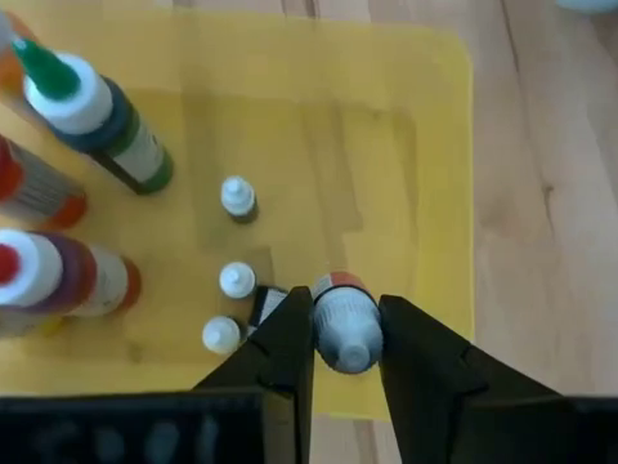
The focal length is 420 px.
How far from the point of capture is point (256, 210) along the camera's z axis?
0.253m

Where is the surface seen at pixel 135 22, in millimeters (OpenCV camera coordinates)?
(-114, -138, 275)

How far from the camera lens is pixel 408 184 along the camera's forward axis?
0.260m

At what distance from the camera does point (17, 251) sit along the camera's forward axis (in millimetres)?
147

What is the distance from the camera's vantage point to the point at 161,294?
0.241 m

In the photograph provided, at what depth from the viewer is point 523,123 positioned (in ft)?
0.889

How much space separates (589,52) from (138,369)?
355 mm

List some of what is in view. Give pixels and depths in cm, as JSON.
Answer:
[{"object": "tiny food coloring vial", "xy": [345, 321], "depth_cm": 9.1}]

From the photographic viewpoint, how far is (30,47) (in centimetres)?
14.0

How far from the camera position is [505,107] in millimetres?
273

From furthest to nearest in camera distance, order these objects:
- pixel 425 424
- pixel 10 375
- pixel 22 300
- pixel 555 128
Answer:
pixel 555 128, pixel 10 375, pixel 22 300, pixel 425 424

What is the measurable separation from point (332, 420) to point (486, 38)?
26.6 centimetres

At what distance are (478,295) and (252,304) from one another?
13.4 cm

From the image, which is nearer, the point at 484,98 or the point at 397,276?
the point at 397,276

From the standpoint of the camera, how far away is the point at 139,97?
0.265 metres

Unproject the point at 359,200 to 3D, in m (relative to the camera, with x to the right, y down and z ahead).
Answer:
(0.031, -0.019, 0.257)

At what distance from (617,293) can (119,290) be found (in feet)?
0.945

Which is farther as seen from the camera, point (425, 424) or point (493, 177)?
point (493, 177)
